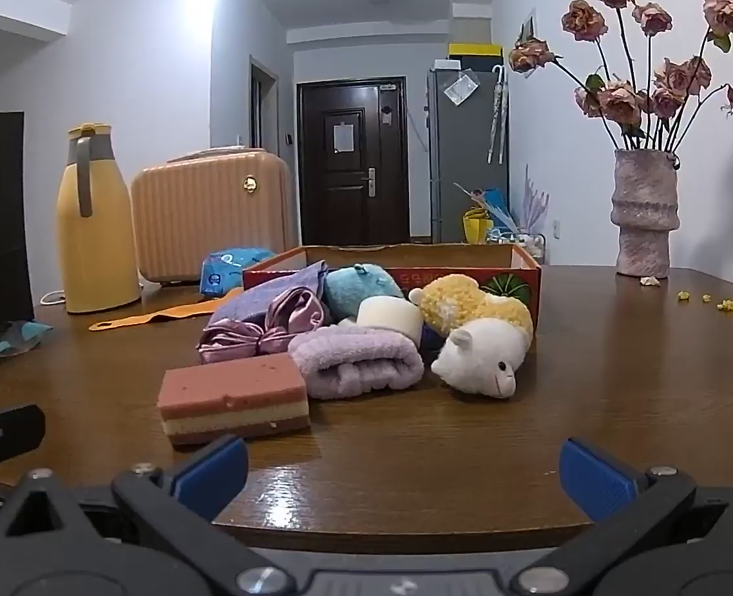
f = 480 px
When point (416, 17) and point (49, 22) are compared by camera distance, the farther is point (416, 17).
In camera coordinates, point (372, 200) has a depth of 5.06 metres.
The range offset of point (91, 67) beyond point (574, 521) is 2.66 metres.
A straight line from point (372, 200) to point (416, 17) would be 2.02 metres long.
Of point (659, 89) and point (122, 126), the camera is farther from point (122, 126).
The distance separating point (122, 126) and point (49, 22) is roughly 1.23 metres.
